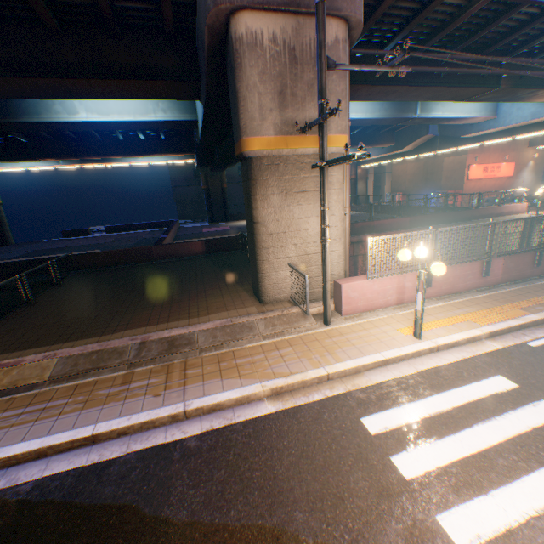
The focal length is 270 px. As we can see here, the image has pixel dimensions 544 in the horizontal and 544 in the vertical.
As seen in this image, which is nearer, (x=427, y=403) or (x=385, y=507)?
(x=385, y=507)

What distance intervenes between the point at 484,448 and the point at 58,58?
1496 cm

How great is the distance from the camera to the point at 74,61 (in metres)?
9.17

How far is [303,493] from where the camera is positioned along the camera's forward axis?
359cm

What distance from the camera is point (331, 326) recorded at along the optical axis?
7418mm

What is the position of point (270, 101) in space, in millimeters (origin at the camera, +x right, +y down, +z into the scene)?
(-34, -4560, 7277)

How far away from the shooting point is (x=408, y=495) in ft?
11.4

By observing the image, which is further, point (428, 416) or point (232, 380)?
point (232, 380)

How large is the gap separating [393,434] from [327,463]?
1.20 meters

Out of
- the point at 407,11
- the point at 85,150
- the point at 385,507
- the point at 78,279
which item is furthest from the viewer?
the point at 85,150

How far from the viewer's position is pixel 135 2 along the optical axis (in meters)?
8.38

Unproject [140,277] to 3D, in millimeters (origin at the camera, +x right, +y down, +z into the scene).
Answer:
(-6341, 267, 13133)

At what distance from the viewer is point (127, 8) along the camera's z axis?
338 inches

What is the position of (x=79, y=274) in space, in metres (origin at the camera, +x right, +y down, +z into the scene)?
(-10.45, 0.12, 14.76)

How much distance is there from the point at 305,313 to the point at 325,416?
3246mm

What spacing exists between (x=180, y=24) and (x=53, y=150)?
66.5 ft

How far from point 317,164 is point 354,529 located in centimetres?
592

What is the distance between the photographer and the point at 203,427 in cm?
474

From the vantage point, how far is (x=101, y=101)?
1396 centimetres

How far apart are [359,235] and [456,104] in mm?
11753

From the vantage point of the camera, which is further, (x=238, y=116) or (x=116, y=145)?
(x=116, y=145)

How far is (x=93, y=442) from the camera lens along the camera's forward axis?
15.0ft

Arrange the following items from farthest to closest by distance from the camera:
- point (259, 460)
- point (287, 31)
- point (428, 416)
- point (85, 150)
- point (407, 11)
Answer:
point (85, 150)
point (407, 11)
point (287, 31)
point (428, 416)
point (259, 460)
